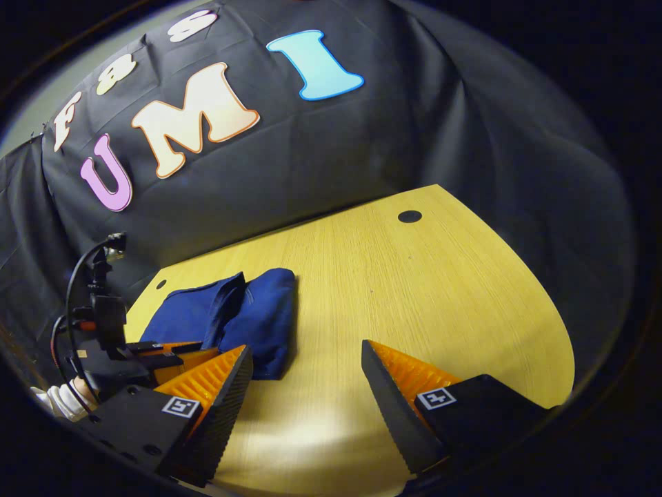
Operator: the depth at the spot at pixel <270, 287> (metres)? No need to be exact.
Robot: 0.41 m
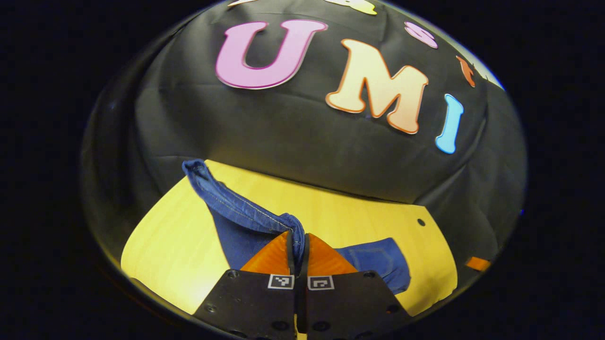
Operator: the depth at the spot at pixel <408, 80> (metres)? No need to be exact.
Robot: 0.28 m
